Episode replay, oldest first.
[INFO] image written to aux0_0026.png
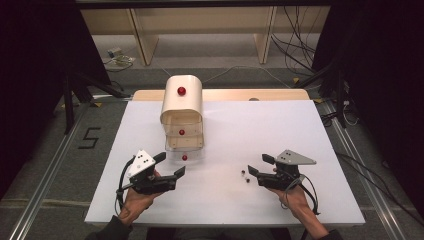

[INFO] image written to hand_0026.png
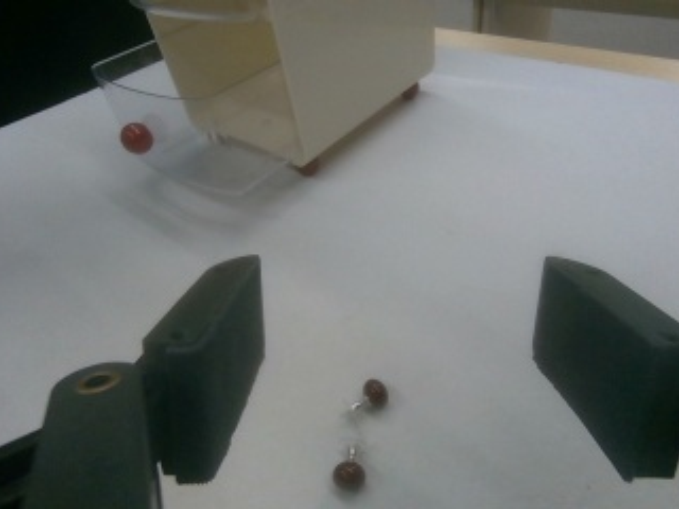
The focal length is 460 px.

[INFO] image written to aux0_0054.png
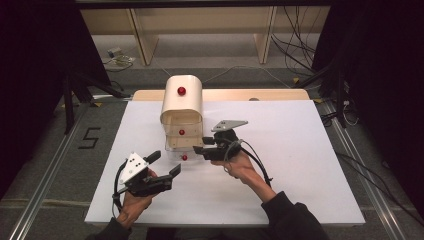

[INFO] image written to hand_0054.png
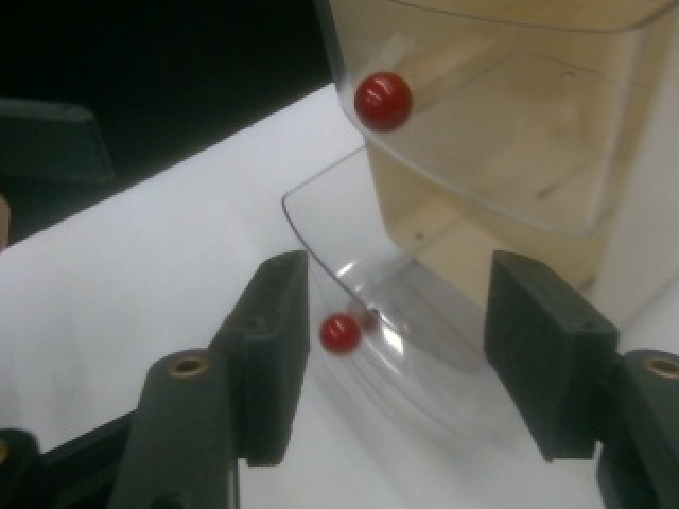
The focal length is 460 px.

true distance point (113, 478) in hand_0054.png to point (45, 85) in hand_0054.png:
38.1 cm
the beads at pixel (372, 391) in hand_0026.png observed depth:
17.8 cm
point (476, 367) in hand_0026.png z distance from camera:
18.7 cm
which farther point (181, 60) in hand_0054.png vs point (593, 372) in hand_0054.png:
point (181, 60) in hand_0054.png
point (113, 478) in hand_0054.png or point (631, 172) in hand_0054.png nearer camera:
point (113, 478) in hand_0054.png
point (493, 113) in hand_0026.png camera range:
33.6 cm
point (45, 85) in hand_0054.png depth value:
35.3 cm
